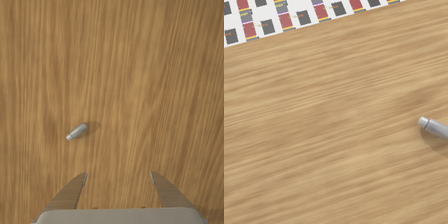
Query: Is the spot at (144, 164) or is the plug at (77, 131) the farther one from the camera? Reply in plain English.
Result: The spot at (144, 164) is the farther one.
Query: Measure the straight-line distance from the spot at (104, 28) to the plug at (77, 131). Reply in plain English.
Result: Around 22.9 centimeters, point to point.
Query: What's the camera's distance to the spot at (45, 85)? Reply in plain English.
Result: Around 32.4 centimeters.
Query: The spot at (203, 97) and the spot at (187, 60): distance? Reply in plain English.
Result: Estimated: 11.5 centimeters.
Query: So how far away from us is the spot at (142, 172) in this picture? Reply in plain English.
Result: Looks like 42.0 centimeters.
